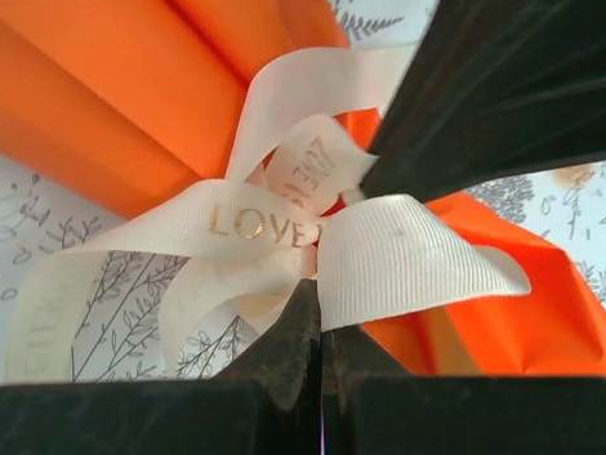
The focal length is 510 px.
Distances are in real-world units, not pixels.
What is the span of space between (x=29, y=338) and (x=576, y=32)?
0.204m

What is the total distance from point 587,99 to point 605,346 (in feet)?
0.377

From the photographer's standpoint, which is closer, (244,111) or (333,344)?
(333,344)

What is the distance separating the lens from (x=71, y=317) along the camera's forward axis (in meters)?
0.209

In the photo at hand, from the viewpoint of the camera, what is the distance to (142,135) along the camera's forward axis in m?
0.153

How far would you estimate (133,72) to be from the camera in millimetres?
147

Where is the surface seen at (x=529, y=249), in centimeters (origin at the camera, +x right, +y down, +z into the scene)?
(8.1, 0.8, 17.7)

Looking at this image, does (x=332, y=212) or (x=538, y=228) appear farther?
(x=538, y=228)

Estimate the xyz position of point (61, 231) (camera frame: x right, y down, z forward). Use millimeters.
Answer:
(-104, 2, 219)

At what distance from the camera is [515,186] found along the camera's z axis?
26.0 centimetres

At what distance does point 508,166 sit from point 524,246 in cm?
7.3

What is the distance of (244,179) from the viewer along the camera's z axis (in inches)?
5.93

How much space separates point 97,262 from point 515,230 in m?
0.168

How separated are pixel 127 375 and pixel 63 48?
0.134m

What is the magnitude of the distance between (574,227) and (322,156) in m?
0.188

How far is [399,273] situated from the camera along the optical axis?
0.106m

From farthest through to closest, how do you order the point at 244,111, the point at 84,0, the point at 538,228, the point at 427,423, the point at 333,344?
1. the point at 538,228
2. the point at 244,111
3. the point at 84,0
4. the point at 333,344
5. the point at 427,423

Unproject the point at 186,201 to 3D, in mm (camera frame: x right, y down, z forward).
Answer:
(-34, -8, 149)

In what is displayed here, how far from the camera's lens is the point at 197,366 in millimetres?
218

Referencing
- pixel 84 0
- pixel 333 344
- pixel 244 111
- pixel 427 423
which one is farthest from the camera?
pixel 244 111

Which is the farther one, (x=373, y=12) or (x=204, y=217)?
(x=373, y=12)

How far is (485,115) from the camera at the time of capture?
0.100 metres

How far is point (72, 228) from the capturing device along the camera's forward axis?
8.64 inches
